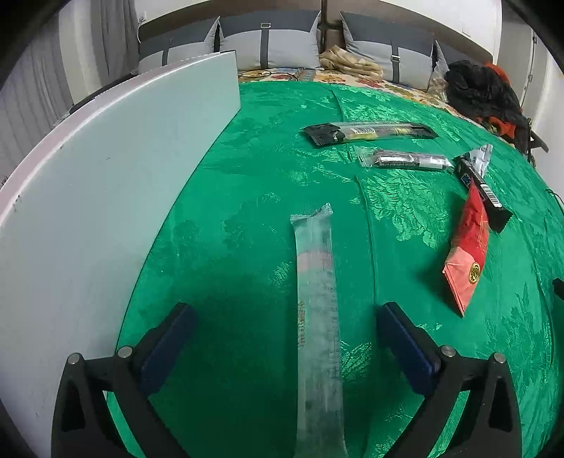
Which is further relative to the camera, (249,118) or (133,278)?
(249,118)

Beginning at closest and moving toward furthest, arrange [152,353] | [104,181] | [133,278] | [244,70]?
[152,353], [104,181], [133,278], [244,70]

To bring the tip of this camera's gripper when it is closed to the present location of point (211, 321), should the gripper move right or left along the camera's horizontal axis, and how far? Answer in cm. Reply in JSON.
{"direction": "left", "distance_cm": 3.9}

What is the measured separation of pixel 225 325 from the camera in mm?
107

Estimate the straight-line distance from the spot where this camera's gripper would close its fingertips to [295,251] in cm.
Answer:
3.0

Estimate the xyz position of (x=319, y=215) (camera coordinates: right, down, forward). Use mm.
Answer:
(24, -19, 149)

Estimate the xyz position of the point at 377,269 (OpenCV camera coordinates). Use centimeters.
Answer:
(5.7, 1.7, 12.5)

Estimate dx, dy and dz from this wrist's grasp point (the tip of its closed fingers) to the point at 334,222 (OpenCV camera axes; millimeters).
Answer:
(34, -48, 16)

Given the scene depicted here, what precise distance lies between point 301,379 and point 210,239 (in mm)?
103

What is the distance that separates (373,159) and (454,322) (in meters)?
0.163

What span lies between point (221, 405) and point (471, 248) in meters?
0.175

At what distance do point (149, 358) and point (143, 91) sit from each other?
0.147 meters

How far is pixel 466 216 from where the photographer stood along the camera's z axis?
0.123 meters

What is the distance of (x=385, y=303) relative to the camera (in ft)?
0.367

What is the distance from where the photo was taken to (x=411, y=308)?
0.355 feet

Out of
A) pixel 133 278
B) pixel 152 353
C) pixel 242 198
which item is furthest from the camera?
pixel 242 198

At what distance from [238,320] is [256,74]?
1.021 meters

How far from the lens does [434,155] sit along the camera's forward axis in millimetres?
183

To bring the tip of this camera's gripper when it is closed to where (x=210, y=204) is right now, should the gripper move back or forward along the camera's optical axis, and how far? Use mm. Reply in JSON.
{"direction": "forward", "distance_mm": 29}

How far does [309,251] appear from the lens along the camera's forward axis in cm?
12.9

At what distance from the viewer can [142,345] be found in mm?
66

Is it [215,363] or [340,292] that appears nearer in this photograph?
[215,363]

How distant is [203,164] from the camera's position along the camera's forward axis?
194 mm

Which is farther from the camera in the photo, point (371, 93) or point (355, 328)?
point (371, 93)

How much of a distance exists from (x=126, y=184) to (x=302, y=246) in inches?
4.58

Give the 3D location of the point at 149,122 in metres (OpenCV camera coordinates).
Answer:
(-0.090, -0.080, 0.108)

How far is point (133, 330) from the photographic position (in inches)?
3.98
